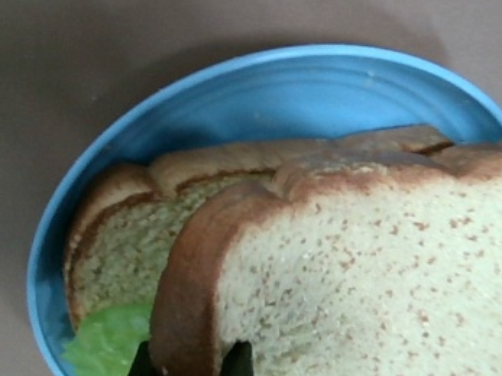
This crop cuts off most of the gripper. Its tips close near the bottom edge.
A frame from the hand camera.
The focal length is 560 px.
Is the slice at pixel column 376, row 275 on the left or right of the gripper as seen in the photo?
right
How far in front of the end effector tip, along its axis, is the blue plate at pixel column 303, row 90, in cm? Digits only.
4.0
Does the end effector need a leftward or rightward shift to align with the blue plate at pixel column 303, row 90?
right
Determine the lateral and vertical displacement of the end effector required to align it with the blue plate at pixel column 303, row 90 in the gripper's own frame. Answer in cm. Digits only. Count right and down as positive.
3.6, -8.4
